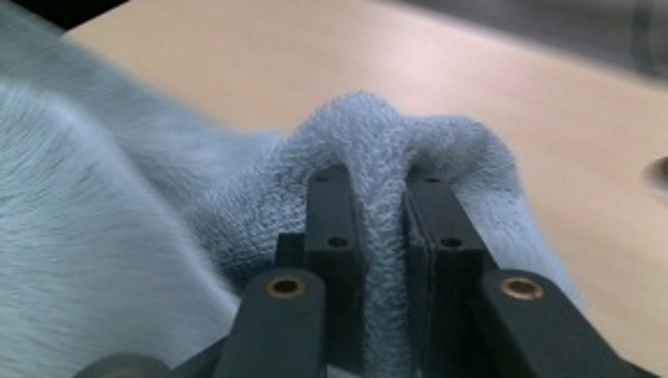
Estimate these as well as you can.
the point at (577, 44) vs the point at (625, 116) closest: The point at (625, 116)
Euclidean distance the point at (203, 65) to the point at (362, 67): 5.6 inches
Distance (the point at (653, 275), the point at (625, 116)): 5.1 inches
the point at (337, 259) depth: 3.1 inches
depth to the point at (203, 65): 17.4 inches
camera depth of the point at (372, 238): 3.9 inches
